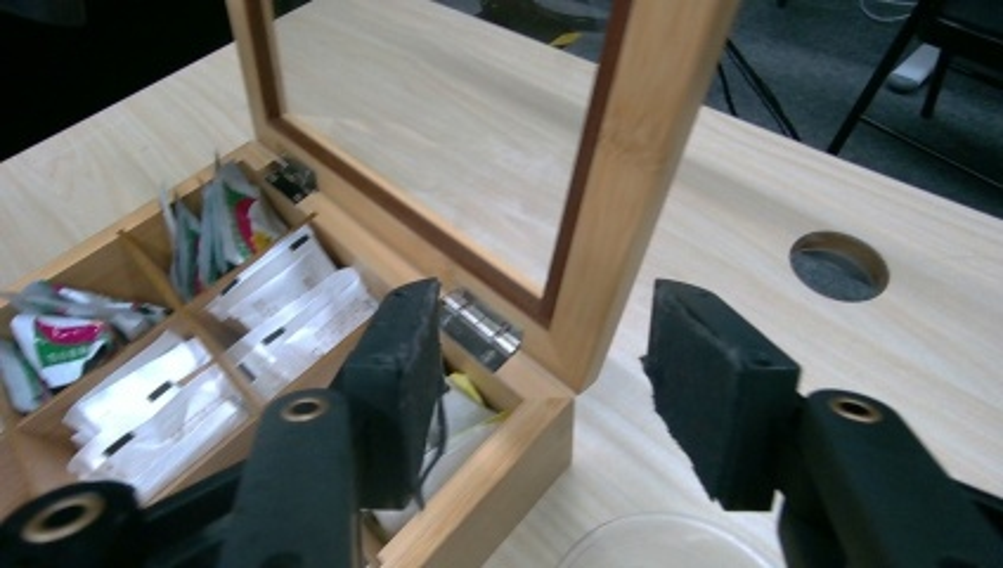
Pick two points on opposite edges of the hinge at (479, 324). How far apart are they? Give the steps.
Actual size ~ 1.6 cm
Opposite edges: (464, 344), (490, 310)
Size in pixels = sqrt((490 - 464)**2 + (344 - 310)**2) = 43 px
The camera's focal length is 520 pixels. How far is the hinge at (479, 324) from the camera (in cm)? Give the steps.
Distance = focal length * actual size / size in pixels = 520 * 1.6 / 43 = 19.3 cm
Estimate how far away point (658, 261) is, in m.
0.300
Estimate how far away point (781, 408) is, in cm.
6.7
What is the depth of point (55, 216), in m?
0.378
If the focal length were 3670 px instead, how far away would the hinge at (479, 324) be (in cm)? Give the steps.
Distance = focal length * actual size / size in pixels = 3670 * 1.6 / 43 = 136.6 cm
